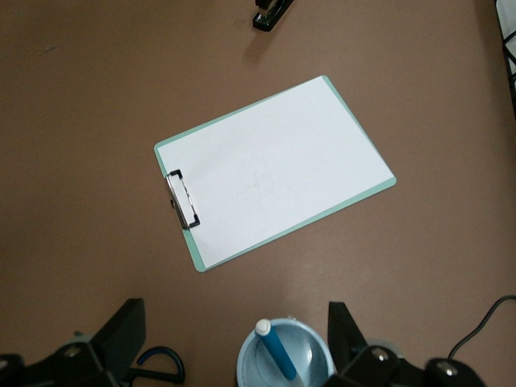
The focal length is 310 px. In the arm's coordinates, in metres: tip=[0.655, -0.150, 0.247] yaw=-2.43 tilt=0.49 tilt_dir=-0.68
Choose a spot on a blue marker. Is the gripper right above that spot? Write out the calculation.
Blue marker: at (264, 330)
Spot straight below the gripper: (269, 312)
Gap right in the image ≈ 0.002 m
Gap up in the image ≈ -0.016 m
Image right, in the arm's axes = (cos(yaw), sin(yaw)) = (cos(-2.43), sin(-2.43)) = (-0.757, -0.653)
Image up, in the arm's axes = (-sin(yaw), cos(yaw)) = (0.653, -0.757)
Move = gap right × image right + gap up × image up = 0.002 × (-0.757, -0.653) + (-0.016) × (0.653, -0.757) = (-0.012, 0.011) m
Target = tip + move = (0.655, -0.150) + (-0.012, 0.011) = (0.643, -0.139) m
Distance to move = √((-0.012)² + 0.011²) = 0.016 m
Lined up (within 0.02 m)? 0.016 < 0.02, so yes
